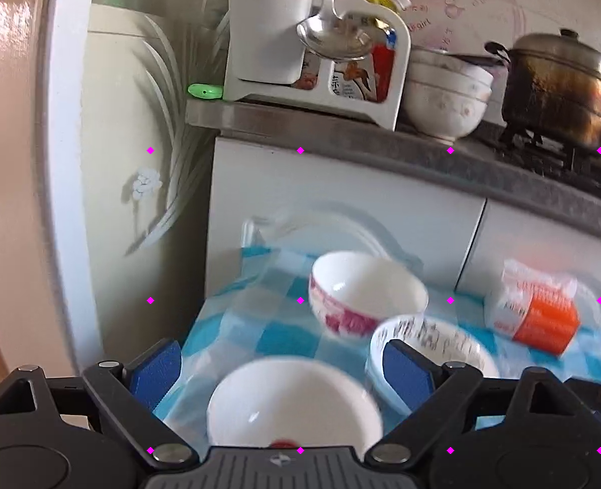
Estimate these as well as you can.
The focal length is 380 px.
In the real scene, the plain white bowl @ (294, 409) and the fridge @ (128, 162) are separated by 40cm, point to point.
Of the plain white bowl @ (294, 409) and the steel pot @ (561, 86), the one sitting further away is the steel pot.
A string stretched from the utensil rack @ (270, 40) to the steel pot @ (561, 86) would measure 51cm.
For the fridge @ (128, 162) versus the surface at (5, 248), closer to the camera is the surface at (5, 248).
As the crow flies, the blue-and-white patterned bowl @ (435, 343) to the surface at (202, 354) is 22cm.
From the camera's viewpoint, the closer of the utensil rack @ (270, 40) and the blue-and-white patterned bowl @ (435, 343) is the blue-and-white patterned bowl.
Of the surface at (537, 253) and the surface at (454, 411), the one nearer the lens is the surface at (454, 411).
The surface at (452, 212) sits 48cm from the camera.
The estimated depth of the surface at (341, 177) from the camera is 50cm.
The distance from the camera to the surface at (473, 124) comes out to 45cm.
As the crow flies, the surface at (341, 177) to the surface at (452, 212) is 16cm.
